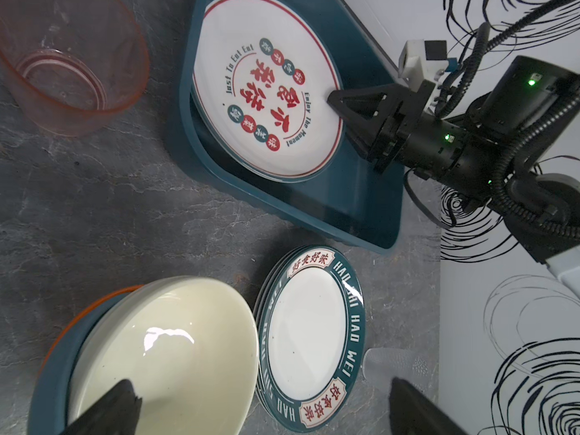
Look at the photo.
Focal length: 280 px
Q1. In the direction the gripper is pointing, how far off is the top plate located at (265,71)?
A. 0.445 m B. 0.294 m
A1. B

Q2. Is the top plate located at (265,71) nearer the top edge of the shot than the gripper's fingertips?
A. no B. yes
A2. B

